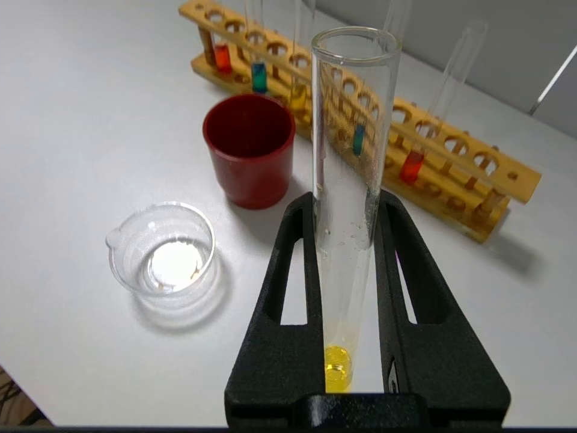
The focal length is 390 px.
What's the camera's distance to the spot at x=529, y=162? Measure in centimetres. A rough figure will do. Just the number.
45
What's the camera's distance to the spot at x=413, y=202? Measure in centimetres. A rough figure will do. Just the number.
41
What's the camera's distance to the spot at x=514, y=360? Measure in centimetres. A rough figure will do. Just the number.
33
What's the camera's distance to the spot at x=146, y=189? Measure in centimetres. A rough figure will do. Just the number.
42
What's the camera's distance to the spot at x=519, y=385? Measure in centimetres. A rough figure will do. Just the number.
32
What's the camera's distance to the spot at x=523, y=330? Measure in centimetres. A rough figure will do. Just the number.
34
